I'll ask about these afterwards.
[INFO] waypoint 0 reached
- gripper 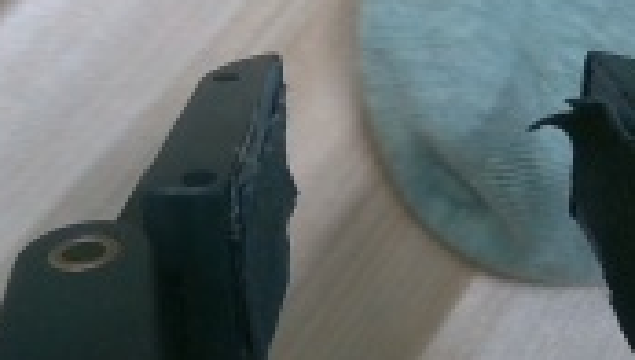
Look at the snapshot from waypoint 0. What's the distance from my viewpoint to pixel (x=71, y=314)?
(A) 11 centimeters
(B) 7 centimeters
B
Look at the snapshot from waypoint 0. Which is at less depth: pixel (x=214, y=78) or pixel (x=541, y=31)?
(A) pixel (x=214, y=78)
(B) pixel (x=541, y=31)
A
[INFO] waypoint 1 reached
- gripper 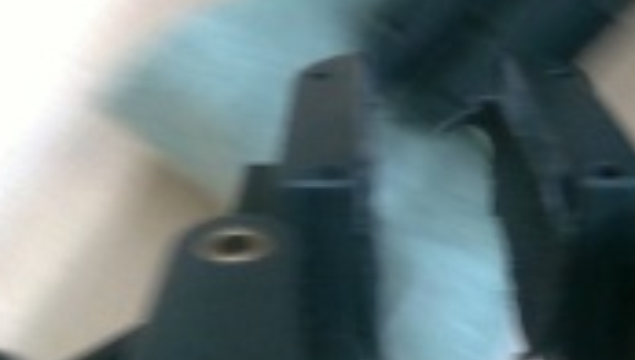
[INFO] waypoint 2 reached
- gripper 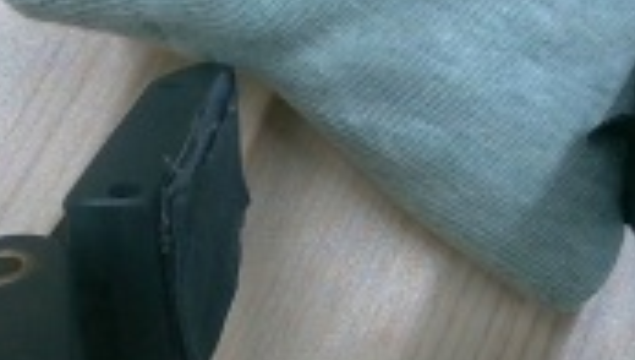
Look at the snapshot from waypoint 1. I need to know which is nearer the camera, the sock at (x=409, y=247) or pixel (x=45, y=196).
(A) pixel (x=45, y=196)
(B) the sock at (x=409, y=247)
B
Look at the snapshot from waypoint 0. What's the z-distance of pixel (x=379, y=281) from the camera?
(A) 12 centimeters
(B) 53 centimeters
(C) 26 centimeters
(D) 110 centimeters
A
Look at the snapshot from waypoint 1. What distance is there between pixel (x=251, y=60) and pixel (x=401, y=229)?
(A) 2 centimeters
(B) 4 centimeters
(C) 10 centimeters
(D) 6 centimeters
B
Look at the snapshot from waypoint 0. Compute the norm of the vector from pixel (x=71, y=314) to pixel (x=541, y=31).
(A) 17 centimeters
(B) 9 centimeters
B
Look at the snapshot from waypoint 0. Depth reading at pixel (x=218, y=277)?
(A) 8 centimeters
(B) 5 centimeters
A
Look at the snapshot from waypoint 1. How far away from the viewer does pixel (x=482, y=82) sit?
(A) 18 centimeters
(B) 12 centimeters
B
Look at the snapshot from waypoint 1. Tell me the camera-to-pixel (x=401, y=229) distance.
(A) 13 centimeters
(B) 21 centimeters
A
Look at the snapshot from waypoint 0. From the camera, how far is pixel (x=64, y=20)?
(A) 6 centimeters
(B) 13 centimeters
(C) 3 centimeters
B
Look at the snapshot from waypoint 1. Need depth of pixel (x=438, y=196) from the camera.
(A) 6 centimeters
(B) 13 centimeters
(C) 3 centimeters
B
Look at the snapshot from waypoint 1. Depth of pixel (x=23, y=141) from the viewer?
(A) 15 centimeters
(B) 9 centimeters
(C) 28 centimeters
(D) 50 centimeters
A
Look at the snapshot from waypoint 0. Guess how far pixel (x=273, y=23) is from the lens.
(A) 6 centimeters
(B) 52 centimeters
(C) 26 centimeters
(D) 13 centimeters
D
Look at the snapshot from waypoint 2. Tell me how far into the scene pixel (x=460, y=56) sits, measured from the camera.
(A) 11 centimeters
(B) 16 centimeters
A
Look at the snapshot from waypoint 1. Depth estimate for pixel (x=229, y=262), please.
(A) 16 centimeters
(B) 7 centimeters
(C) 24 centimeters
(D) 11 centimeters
B
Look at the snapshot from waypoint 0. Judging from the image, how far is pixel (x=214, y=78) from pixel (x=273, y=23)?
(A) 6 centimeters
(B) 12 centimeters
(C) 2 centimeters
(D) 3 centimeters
D
